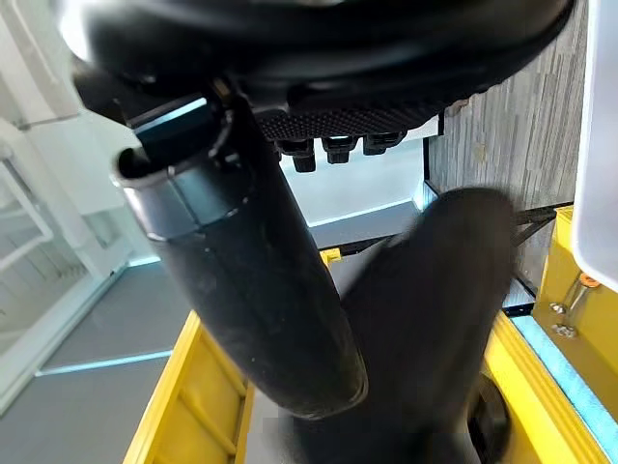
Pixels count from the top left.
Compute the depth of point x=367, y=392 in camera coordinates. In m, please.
~0.097 metres
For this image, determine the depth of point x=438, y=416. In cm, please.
~10.2 centimetres
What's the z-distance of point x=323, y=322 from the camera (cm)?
~7.6 centimetres
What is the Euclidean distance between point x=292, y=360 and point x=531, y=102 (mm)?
~1535 millimetres
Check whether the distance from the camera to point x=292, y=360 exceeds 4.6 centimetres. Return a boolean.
True
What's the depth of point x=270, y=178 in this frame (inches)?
~2.4 inches
